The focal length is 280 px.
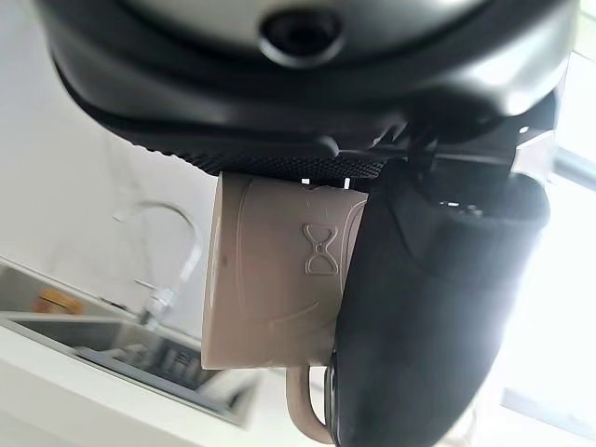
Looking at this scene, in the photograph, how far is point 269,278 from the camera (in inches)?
3.34

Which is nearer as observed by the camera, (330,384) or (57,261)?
(330,384)

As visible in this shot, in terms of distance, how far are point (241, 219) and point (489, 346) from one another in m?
0.07

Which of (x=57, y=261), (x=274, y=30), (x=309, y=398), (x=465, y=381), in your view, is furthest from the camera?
(x=57, y=261)

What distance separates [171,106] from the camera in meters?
0.05

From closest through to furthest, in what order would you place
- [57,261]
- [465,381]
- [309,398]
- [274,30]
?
[274,30] < [465,381] < [309,398] < [57,261]

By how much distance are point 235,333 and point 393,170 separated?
0.06 metres

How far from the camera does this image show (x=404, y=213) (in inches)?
2.36

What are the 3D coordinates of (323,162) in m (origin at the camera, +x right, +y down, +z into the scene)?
(0.003, -0.019, 0.075)

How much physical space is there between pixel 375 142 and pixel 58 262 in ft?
3.60

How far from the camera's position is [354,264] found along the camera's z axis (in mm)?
75

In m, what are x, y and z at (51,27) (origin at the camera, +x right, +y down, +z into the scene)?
(-0.042, -0.034, 0.045)

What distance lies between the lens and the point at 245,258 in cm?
8.3

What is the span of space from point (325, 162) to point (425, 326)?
47 mm

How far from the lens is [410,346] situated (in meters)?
0.07

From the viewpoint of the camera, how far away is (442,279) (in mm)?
59

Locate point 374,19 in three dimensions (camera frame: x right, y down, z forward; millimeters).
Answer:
(10, -33, 43)

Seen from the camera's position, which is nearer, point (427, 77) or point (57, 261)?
point (427, 77)

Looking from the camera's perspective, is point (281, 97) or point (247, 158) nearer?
point (281, 97)

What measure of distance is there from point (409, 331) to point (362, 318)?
1.2 centimetres

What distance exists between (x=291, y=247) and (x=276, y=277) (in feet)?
0.03

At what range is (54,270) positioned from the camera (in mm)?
833

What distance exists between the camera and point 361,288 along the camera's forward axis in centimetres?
7.2
